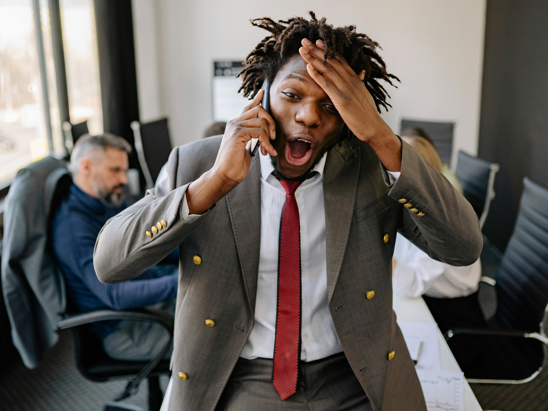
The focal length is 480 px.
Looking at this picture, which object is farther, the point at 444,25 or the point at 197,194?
the point at 444,25

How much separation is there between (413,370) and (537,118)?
10.6 feet

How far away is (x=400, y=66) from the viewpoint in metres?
5.58

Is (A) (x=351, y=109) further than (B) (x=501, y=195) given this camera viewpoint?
No

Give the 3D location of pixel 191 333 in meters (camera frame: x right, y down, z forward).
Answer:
(-0.19, 0.30, 1.13)

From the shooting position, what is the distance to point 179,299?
46.1 inches

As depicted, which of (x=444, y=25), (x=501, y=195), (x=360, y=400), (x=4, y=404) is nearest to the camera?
(x=360, y=400)

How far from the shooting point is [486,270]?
160 inches

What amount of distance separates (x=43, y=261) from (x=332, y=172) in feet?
4.31

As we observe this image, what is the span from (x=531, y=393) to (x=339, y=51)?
2.29 meters

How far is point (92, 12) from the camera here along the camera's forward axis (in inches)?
195

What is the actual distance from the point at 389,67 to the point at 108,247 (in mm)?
4926

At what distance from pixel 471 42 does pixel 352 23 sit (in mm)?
1459

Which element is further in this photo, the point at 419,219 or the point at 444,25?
the point at 444,25

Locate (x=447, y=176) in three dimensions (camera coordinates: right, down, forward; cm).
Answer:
(100, -16, 278)

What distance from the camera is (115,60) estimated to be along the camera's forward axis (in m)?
4.98

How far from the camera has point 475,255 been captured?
1.11 meters

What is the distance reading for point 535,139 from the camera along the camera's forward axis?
12.4 feet

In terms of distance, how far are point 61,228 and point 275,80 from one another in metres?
1.26

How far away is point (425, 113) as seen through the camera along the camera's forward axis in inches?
224

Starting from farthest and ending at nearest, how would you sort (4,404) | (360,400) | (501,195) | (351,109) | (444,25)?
(444,25) → (501,195) → (4,404) → (360,400) → (351,109)

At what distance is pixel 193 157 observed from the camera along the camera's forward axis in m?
1.16

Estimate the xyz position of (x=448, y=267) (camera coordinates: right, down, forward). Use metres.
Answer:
(0.69, 0.25, 1.93)
